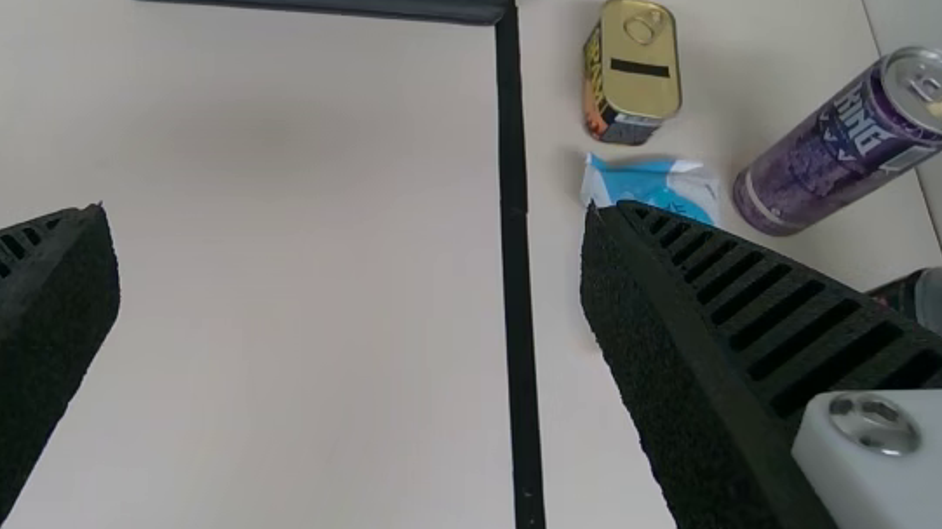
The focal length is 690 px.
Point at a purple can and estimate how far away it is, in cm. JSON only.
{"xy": [890, 119], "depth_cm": 35.4}
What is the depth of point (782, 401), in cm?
7.0
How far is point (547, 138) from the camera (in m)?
0.499
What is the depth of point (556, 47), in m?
0.534
